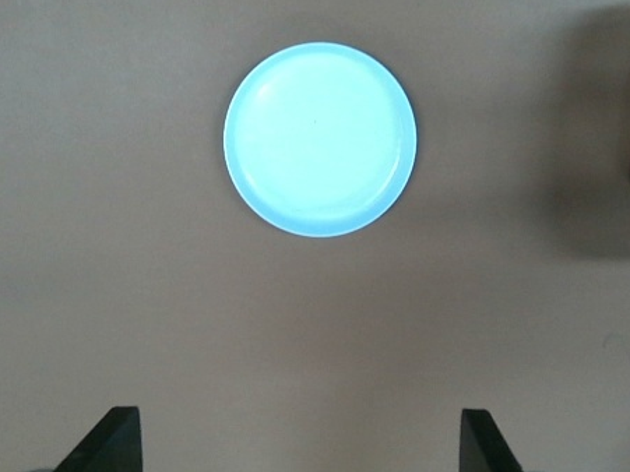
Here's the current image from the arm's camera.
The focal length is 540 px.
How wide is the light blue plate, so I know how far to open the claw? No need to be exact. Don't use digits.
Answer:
nineteen centimetres
